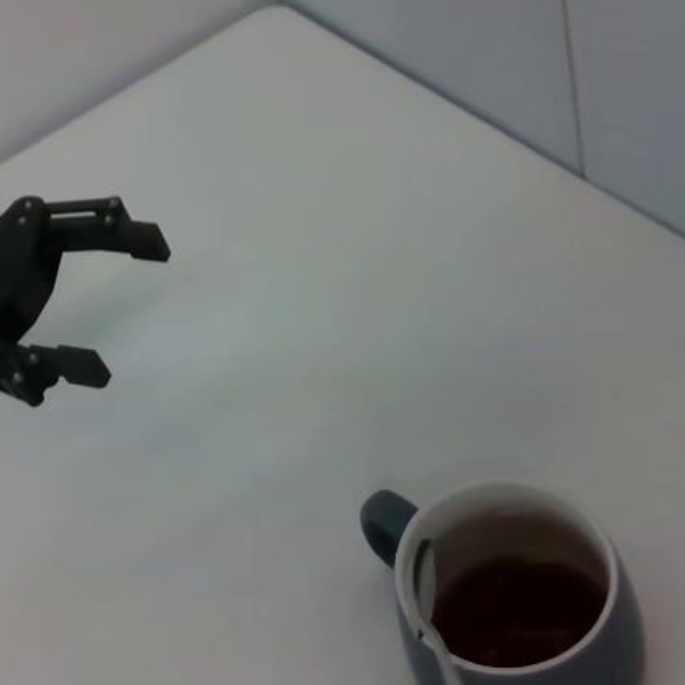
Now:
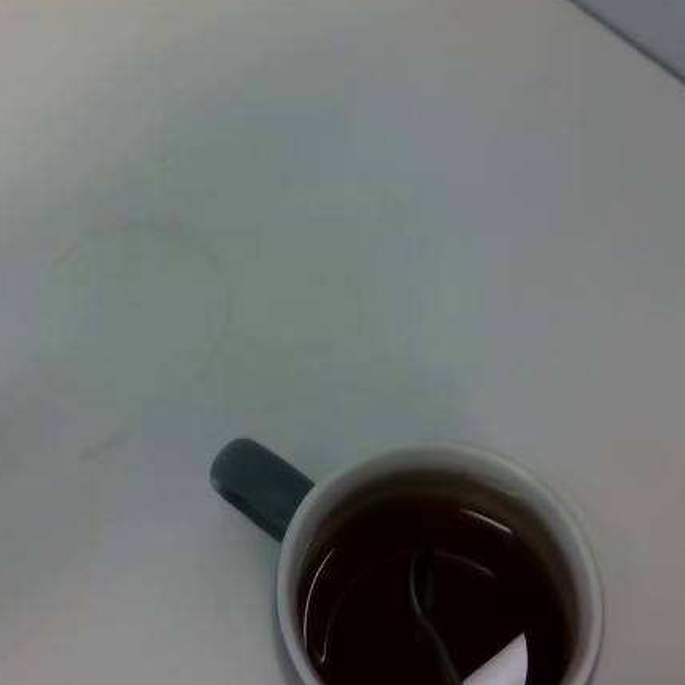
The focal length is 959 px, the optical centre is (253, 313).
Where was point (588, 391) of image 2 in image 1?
[661, 494]
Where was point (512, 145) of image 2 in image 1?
[604, 323]
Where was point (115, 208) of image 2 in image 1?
[309, 373]
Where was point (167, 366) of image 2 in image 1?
[341, 477]
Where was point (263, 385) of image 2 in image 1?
[410, 490]
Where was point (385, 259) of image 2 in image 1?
[505, 403]
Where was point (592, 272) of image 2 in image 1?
[665, 410]
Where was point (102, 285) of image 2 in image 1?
[297, 423]
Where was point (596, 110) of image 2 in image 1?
[671, 297]
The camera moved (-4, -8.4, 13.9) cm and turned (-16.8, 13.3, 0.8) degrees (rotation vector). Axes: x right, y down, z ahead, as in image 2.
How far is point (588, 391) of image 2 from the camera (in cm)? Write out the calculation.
In image 1: (661, 494)
Lens distortion: small
With the camera's turn undone = (661, 494) rotated by (16.8, -13.3, -0.8) degrees = (414, 203)
Shift in y = 203 - 391 = -188 px
Pixels from centre = 203 - 313 = -110 px
Depth = (focal length * move down - pixels from centre * move ahead) / shift = (959 * (-8.4) - (-110) * 13.9) / (-188) = (-8055.6 - (-1529)) / (-188) = -6526.6 / (-188) = 34.7 cm
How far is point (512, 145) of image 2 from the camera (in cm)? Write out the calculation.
In image 1: (604, 323)
Lens distortion: small
With the camera's turn undone = (604, 323) rotated by (16.8, -13.3, -0.8) degrees = (373, 37)
Shift in x = 373 - 512 = -139 px
Pixels from centre = 373 - 253 = 120 px
Depth = (focal length * move right - pixels from centre * move ahead) / shift = (959 * (-4) - 120 * 13.9) / (-139) = (-3836 - 1668) / (-139) = -5504 / (-139) = 39.6 cm
